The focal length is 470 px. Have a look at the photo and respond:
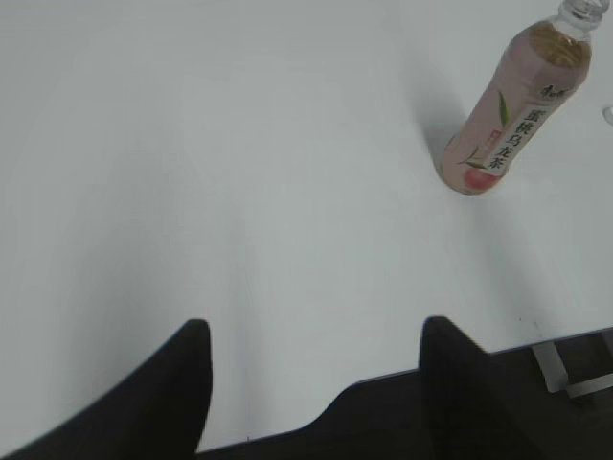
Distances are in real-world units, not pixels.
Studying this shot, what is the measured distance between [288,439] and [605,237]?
378 mm

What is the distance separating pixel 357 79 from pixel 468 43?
17.8cm

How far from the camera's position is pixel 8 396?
35.2 cm

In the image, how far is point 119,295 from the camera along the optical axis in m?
0.396

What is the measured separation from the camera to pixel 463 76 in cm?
58.3

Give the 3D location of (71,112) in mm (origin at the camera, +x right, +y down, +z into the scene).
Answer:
(-239, -103, 484)

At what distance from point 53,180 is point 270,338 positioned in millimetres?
252

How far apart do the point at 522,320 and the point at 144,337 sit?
0.326 m

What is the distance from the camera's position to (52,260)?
15.96 inches

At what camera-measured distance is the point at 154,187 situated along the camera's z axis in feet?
1.478

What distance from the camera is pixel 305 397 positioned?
0.371m

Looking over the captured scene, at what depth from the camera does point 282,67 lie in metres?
0.549

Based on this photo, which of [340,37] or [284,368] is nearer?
[284,368]

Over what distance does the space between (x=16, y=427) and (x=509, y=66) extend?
457mm

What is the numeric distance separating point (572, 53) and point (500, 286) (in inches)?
8.12

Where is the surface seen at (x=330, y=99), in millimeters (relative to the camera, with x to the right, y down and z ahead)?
(28, -130, 533)

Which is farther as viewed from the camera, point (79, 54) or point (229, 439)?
point (79, 54)

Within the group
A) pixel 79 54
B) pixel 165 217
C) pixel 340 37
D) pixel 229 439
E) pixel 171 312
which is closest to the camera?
pixel 229 439

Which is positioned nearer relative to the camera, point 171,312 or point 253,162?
point 171,312

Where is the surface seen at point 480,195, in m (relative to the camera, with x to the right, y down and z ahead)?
(0.180, -0.020, 0.488)

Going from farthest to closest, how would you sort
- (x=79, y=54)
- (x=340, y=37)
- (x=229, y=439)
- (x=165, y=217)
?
(x=340, y=37), (x=79, y=54), (x=165, y=217), (x=229, y=439)

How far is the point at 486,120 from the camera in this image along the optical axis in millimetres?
409

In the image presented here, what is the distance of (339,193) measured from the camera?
0.469 metres
